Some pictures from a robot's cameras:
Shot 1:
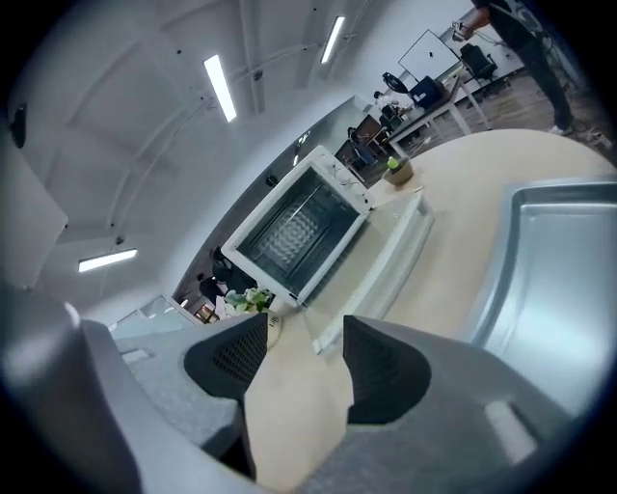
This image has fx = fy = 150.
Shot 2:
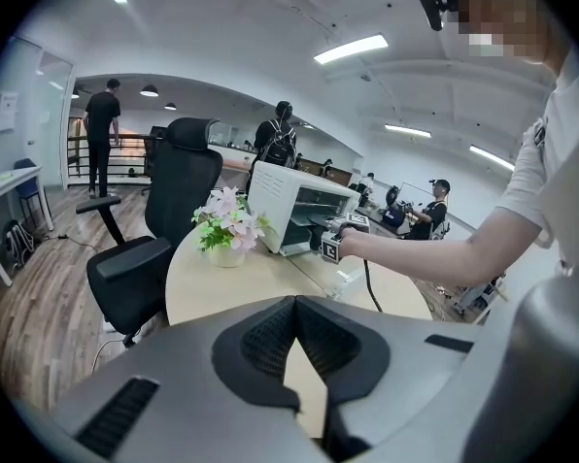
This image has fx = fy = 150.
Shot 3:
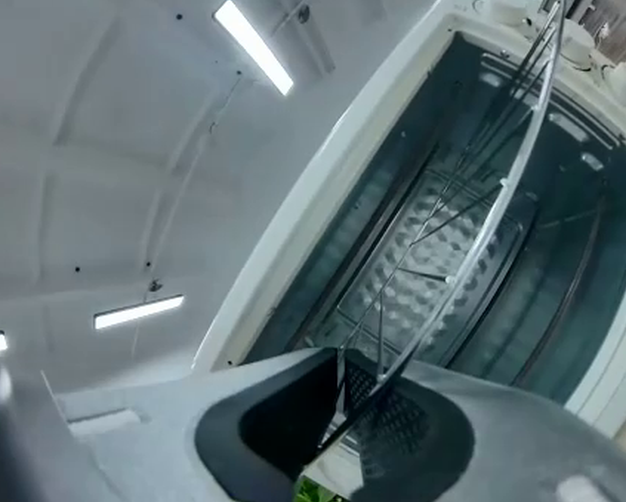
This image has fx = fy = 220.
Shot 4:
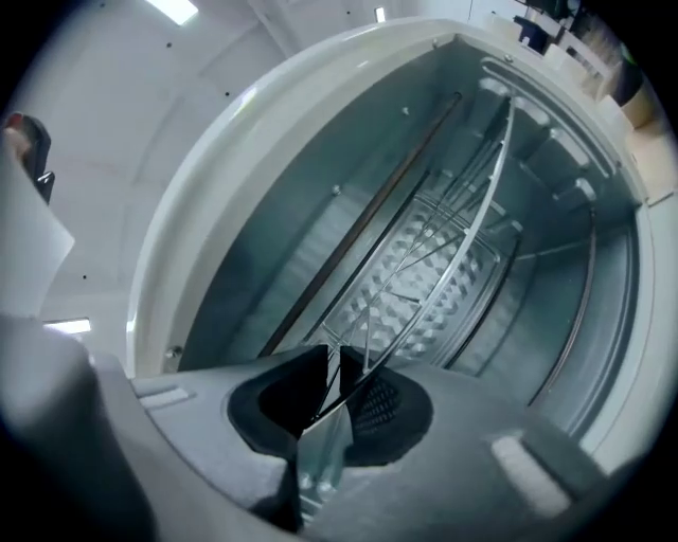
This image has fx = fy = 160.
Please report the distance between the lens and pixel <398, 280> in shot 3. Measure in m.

0.35 meters

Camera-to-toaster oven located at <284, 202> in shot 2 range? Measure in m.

0.42 meters

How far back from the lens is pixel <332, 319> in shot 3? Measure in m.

0.38 meters

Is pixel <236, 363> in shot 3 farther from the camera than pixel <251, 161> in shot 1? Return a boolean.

false

